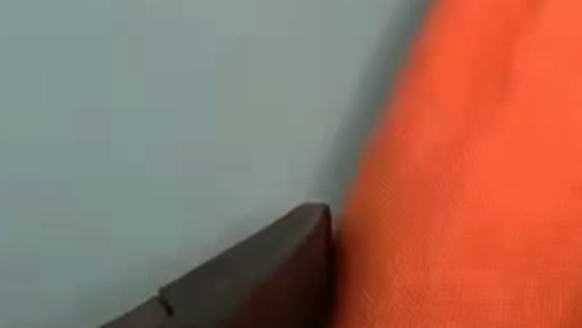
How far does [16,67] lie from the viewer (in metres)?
0.114

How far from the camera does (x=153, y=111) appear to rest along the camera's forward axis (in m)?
0.119

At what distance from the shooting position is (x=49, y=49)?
11.7cm

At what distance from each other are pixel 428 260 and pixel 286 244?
0.94 inches

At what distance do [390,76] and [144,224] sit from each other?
5.3 centimetres

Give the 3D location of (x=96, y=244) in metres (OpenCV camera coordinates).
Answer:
(-0.027, 0.011, 0.110)

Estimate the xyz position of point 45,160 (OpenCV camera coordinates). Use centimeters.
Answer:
(-3.4, -0.1, 11.1)

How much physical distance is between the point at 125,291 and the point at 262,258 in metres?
0.029

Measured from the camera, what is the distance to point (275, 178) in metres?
0.123

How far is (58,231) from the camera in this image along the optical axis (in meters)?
0.109

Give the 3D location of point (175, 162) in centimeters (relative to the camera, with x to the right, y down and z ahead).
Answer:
(-1.7, 0.0, 11.8)

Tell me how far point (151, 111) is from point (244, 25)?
0.078 feet

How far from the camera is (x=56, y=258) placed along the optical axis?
10.8 centimetres

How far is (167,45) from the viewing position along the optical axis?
0.124 m

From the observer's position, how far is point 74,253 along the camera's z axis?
0.109 m

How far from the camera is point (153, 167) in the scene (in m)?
0.116
